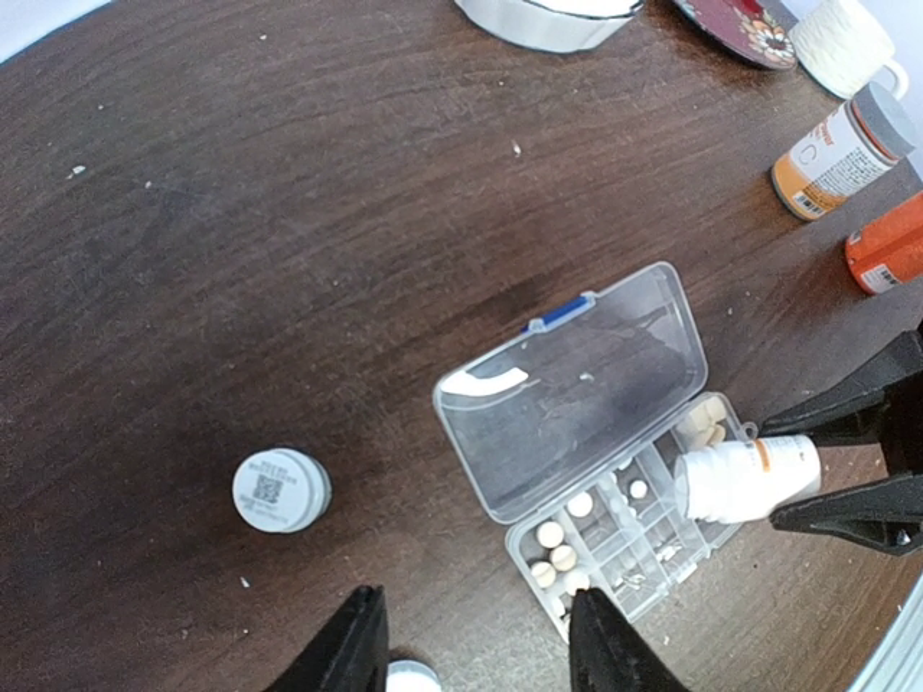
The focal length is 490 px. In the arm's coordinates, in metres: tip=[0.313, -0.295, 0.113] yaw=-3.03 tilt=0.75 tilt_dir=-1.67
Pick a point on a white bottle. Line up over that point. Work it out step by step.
White bottle: at (731, 482)
Going straight down, the gripper lands at: (431, 560)
Offset right in the picture: about 0.102 m
Offset up in the picture: about 0.028 m
Picture right, in the arm's axes = (cos(yaw), sin(yaw)) = (cos(-3.03), sin(-3.03)) = (-0.994, -0.111)
Picture up, in the arm's axes = (-sin(yaw), cos(yaw)) = (0.111, -0.994)
Move = offset right * picture right + offset up * picture up = 0.102 * (-0.994, -0.111) + 0.028 * (0.111, -0.994) = (-0.098, -0.039) m
Target = tip + move = (0.313, -0.295) + (-0.098, -0.039) = (0.215, -0.334) m
Length of the move = sqrt((-0.098)^2 + (-0.039)^2) = 0.105 m
Lined up before the move (within 0.02 m)? 0.105 >= 0.02, so no
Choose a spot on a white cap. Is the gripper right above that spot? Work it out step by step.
White cap: at (283, 489)
Going straight down, the gripper lands at: (431, 560)
Offset right in the picture: about -0.051 m
Offset up in the picture: about 0.026 m
Picture right, in the arm's axes = (cos(yaw), sin(yaw)) = (cos(-3.03), sin(-3.03)) = (-0.994, -0.111)
Picture up, in the arm's axes = (-sin(yaw), cos(yaw)) = (0.111, -0.994)
Move = offset right * picture right + offset up * picture up = -0.051 * (-0.994, -0.111) + 0.026 * (0.111, -0.994) = (0.054, -0.020) m
Target = tip + move = (0.313, -0.295) + (0.054, -0.020) = (0.367, -0.315) m
Length of the move = sqrt(0.054^2 + (-0.020)^2) = 0.058 m
Lined up (within 0.02 m)? 0.058 >= 0.02, so no
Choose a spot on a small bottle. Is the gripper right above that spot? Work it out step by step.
Small bottle: at (867, 136)
Going straight down, the gripper lands at: (431, 560)
Offset right in the picture: about 0.242 m
Offset up in the picture: about 0.216 m
Picture right, in the arm's axes = (cos(yaw), sin(yaw)) = (cos(-3.03), sin(-3.03)) = (-0.994, -0.111)
Picture up, in the arm's axes = (-sin(yaw), cos(yaw)) = (0.111, -0.994)
Move = offset right * picture right + offset up * picture up = 0.242 * (-0.994, -0.111) + 0.216 * (0.111, -0.994) = (-0.217, -0.242) m
Target = tip + move = (0.313, -0.295) + (-0.217, -0.242) = (0.096, -0.537) m
Length of the move = sqrt((-0.217)^2 + (-0.242)^2) = 0.325 m
Lined up (within 0.02 m)? 0.325 >= 0.02, so no
